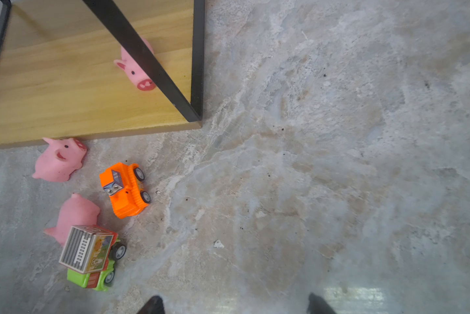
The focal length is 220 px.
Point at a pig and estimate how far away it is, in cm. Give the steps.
Position in the image: (59, 160)
Opposite edges: (53, 181), (66, 139)
Size in pixels = √((66 − 53)² + (181 − 139)²) = 44 px
Actual size ≈ 4.2 cm
Depth = focal length × actual size / size in pixels = 220 × 4.2 / 44 = 21.0 cm
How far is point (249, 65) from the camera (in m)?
0.214
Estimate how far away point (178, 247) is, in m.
0.193
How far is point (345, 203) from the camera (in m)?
0.171
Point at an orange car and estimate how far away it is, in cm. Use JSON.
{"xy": [123, 178], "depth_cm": 19.3}
